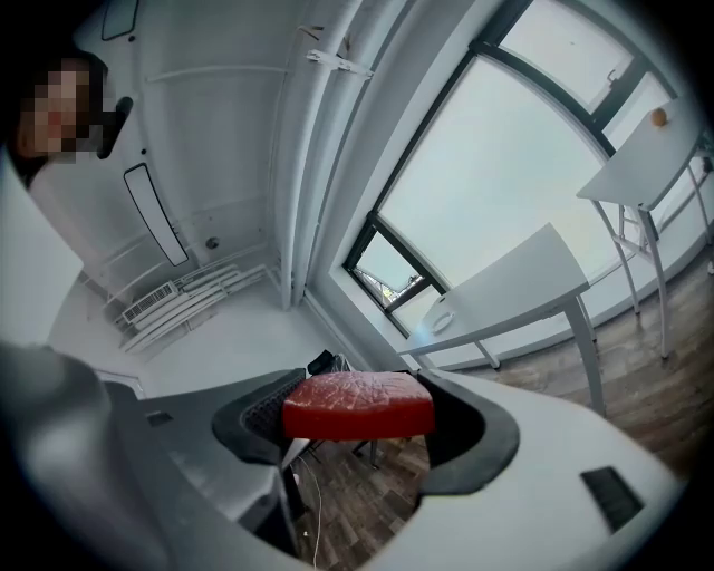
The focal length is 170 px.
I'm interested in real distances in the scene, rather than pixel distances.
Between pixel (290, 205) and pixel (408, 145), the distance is 104 cm.
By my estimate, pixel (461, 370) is 141 cm from the camera.
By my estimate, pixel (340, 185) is 137 cm from the camera.
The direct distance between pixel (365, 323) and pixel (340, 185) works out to 168 cm.
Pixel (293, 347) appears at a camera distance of 258 cm.
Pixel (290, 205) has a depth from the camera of 115 cm.
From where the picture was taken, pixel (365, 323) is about 223 cm away.
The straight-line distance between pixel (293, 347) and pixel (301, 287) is 103 cm.
